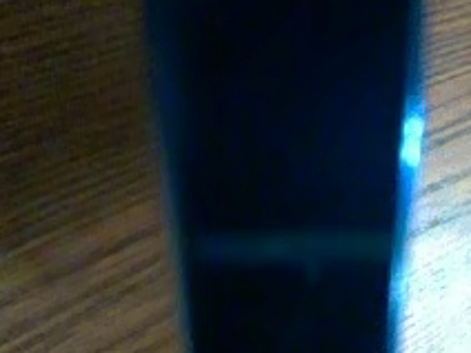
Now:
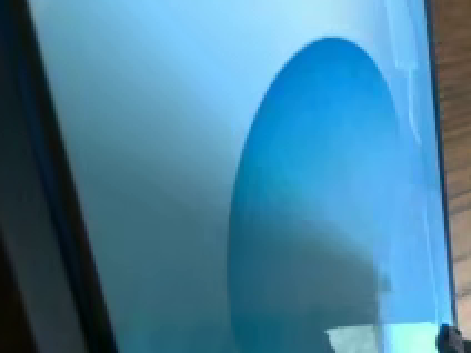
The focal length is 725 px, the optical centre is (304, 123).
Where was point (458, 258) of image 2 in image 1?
hidden
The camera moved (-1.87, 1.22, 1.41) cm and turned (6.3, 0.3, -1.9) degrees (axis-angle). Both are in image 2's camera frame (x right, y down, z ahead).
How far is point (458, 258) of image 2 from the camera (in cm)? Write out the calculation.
In image 1: hidden, so can't triangulate
Depth ≈ 13.9 cm
